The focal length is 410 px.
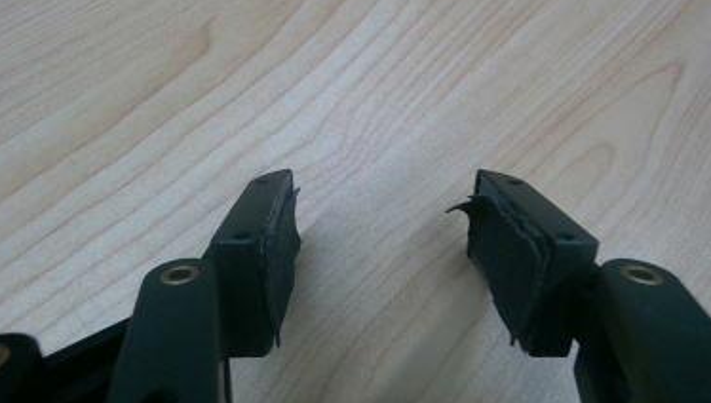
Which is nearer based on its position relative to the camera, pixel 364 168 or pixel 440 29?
pixel 364 168

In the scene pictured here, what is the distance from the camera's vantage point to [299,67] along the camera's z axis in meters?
0.141

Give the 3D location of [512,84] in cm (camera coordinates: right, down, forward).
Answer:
(5.2, -3.9, 13.8)

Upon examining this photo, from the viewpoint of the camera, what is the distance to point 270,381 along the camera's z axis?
0.094m

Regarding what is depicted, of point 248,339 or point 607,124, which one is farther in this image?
point 607,124

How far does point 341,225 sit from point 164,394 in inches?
2.69

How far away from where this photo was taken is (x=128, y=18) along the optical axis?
153 mm

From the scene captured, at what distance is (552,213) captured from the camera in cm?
7.8

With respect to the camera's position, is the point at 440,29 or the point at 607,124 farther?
the point at 440,29

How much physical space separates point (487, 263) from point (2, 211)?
0.130m

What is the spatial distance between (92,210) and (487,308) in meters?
0.110

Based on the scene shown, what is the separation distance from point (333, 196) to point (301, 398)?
0.173 ft

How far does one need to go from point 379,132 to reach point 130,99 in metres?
0.081

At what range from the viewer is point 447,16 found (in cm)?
15.4

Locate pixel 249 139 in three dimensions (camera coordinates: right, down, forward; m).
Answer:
(-0.032, -0.019, 0.126)

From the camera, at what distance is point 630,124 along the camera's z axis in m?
0.130

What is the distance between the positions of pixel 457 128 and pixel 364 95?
3.2 centimetres

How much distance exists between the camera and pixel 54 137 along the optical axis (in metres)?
0.126

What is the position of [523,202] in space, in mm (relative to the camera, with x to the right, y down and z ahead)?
(33, 0, 82)

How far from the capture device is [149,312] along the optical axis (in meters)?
0.061

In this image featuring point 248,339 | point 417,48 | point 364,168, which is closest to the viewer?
point 248,339

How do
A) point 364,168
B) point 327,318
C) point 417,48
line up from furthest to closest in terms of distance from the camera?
point 417,48, point 364,168, point 327,318

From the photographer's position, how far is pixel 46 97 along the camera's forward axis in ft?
0.439
